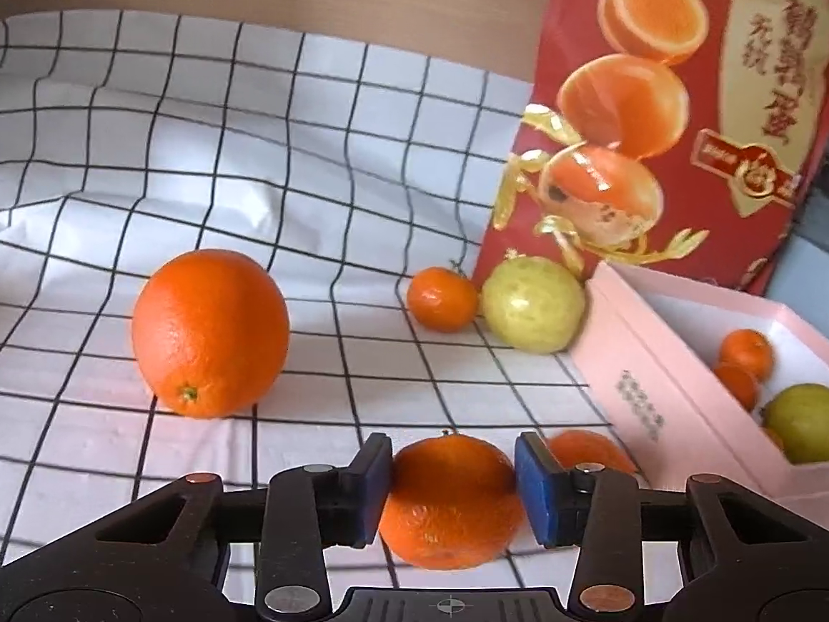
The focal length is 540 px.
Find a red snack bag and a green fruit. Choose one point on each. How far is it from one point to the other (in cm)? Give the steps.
Red snack bag: pixel (699, 47), depth ≈ 30.8 cm
Green fruit: pixel (532, 302), depth ≈ 31.8 cm
Offset in the image plane ≈ 21.6 cm
Depth offset = 31.8 - 30.8 = 1.0 cm
Distance = √(offset in the image plane² + depth offset²) = √(21.6² + 1.0²) = 21.6 cm
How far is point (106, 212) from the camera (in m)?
0.271
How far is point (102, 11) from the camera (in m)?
0.280
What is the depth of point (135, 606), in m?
0.053
